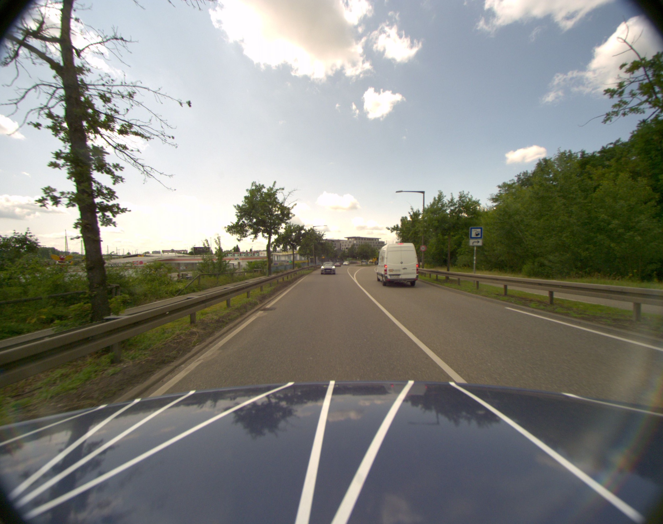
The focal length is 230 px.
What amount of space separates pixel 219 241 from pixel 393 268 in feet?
43.1

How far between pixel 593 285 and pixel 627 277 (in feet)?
11.7

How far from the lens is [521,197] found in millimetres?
18622

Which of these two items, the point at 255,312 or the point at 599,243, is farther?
the point at 599,243

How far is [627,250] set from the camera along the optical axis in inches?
422

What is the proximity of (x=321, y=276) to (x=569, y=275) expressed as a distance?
19002mm

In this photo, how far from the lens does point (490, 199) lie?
3908cm

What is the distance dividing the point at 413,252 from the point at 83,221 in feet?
38.2

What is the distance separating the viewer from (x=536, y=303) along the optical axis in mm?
7997

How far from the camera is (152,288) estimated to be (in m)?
10.4

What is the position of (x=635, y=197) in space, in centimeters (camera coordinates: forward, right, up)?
(1080, 1403, 310)

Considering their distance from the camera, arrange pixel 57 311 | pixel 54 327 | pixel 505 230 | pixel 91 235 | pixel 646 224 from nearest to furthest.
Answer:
pixel 91 235
pixel 54 327
pixel 57 311
pixel 646 224
pixel 505 230

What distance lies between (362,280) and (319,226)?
92.3 feet

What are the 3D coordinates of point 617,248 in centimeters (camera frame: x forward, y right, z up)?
(1254, 1533, 89)

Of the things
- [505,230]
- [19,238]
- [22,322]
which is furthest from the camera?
[505,230]

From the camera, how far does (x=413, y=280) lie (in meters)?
11.9

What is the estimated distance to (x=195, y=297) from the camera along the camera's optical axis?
10928 millimetres

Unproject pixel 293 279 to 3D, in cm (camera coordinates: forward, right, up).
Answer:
(1926, -329, -125)

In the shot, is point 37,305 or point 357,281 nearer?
point 37,305

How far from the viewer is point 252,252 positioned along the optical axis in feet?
166

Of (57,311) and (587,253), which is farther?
(587,253)

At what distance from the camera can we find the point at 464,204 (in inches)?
571

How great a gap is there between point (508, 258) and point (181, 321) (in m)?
23.8
